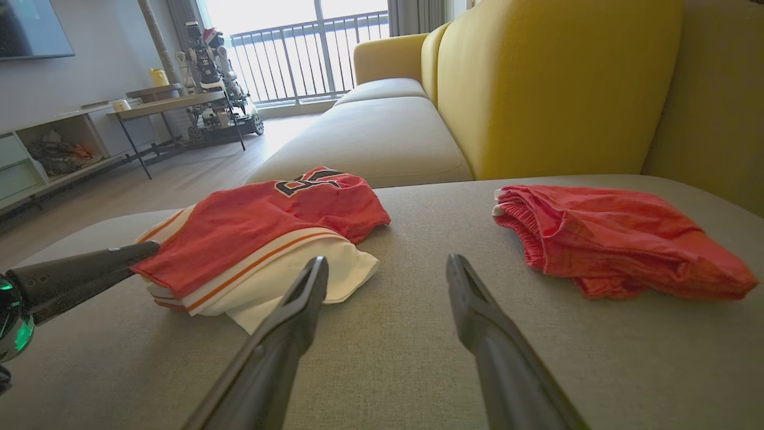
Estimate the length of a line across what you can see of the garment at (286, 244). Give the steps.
Actual span ≈ 22.8 cm
Edge pixels: (146, 278), (389, 220)
Span in pixels = sqrt((389 - 146)^2 + (278 - 220)^2) = 250 px
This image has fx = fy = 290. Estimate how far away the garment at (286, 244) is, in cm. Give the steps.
Depth = focal length * actual span / span in pixels = 290 * 22.8 / 250 = 26.4 cm
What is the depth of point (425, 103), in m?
1.315
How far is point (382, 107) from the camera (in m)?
1.279
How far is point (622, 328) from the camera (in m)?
0.208
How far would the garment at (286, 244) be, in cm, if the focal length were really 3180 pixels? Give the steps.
Depth = focal length * actual span / span in pixels = 3180 * 22.8 / 250 = 290.0 cm
